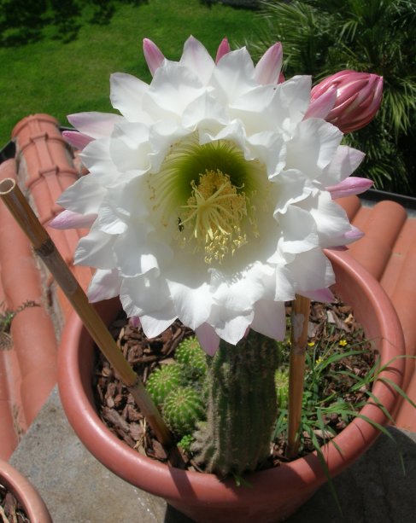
Measure the width of the ribbed cactus at pixel [238, 406] from the image. In millimeters, please.
=> Approximately 52 mm.
gripper aperture needed for the bamboo stake at pixel [296, 369], in millimeters?
=> Approximately 10 mm.
I need the width of the pot rim at pixel [258, 479]. In millimeters, please.
=> Approximately 255 mm.
How long would a straight line from the ribbed cactus at pixel [238, 406] to the bamboo stake at pixel [296, 369] be, in millimeters?
=> Approximately 52 mm.
